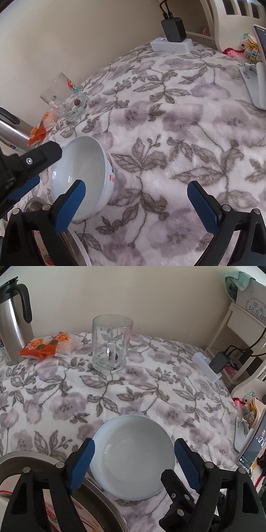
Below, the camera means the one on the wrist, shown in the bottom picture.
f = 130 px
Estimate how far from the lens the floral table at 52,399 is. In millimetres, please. 215 millimetres
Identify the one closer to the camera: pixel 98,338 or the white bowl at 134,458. the white bowl at 134,458
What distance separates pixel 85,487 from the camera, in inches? 4.1 inches
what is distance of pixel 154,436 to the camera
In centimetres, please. 17.5 centimetres
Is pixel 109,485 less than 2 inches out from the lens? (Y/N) N
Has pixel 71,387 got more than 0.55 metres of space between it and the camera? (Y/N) N
